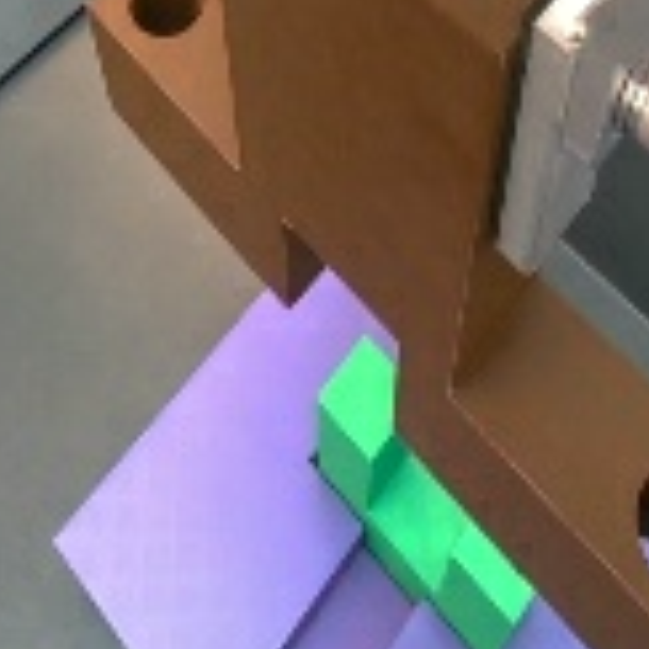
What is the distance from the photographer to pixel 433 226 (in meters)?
0.135

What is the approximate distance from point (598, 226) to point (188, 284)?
0.776 ft

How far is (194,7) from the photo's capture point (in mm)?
221

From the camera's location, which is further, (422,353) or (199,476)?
(199,476)

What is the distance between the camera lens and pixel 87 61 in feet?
1.774

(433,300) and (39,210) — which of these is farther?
(39,210)

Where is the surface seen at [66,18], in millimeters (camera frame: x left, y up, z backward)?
(171, 153, -545)

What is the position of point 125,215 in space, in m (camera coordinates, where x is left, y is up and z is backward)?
(0.119, 0.050, -0.497)

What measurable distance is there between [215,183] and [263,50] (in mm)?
57

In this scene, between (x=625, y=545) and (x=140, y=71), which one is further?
(x=140, y=71)

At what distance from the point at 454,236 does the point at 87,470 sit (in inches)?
13.68

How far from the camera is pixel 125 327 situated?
1.545ft

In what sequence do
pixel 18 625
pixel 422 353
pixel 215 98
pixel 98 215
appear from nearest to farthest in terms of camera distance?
1. pixel 422 353
2. pixel 215 98
3. pixel 18 625
4. pixel 98 215

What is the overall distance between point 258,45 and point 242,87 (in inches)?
0.59

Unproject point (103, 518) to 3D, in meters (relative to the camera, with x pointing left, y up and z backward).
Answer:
(0.098, -0.064, -0.376)

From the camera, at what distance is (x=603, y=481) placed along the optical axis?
6.23 inches

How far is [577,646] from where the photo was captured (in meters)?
0.355

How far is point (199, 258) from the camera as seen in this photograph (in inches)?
19.14

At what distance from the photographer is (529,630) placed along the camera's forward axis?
14.07 inches

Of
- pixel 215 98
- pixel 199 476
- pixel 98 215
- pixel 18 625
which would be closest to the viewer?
pixel 215 98

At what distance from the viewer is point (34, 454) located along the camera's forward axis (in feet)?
1.457

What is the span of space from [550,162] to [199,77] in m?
0.111

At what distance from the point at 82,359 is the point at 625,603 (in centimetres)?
36.4
